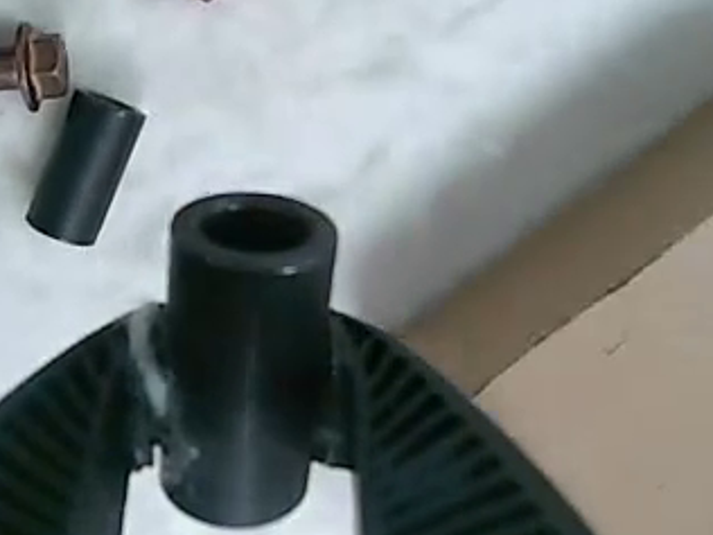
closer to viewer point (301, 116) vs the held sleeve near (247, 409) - The held sleeve near (247, 409)
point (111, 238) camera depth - 24.8 cm
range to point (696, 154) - 25.1 cm
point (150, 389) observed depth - 12.2 cm
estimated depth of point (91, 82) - 23.5 cm
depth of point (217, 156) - 24.6 cm
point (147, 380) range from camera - 12.2 cm
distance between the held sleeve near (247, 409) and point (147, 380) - 1.3 cm
